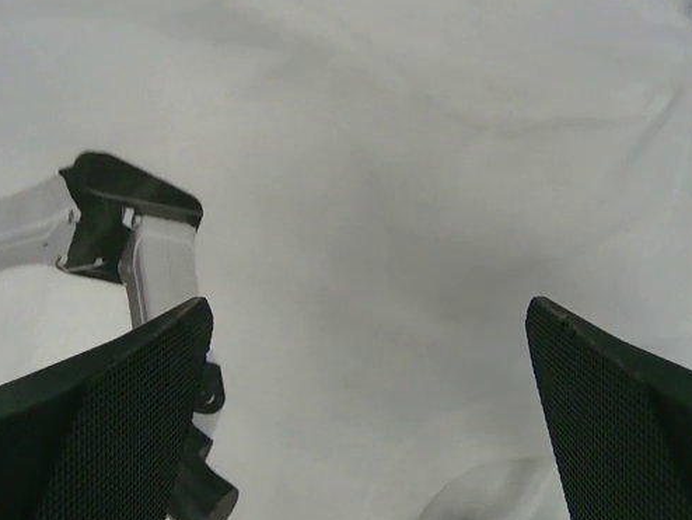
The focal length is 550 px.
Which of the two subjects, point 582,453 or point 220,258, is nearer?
point 582,453

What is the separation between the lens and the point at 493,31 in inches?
9.15

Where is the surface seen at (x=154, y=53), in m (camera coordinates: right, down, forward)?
(-0.094, -0.101, 0.270)

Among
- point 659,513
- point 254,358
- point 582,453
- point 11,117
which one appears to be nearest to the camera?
point 659,513

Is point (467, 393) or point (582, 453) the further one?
point (467, 393)

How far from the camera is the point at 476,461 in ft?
0.81

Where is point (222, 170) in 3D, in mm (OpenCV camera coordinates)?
(-59, -43, 265)

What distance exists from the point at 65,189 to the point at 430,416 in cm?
21.4

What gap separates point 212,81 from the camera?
0.865ft

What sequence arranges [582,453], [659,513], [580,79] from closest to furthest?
[659,513]
[582,453]
[580,79]

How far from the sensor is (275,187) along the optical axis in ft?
0.85

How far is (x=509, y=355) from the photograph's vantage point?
0.24 meters

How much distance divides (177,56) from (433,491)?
0.24 m

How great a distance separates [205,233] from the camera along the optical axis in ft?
0.88

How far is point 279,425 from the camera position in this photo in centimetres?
26.6

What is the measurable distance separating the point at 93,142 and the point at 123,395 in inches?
8.53

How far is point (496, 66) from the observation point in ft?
0.77

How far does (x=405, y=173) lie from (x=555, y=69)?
0.255ft

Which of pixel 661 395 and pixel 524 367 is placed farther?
pixel 524 367

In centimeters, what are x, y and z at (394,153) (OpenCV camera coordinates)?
(2.2, -4.8, 24.6)

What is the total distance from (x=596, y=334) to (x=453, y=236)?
133 millimetres

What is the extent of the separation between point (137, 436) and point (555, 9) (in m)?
0.23

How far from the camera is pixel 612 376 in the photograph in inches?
3.71
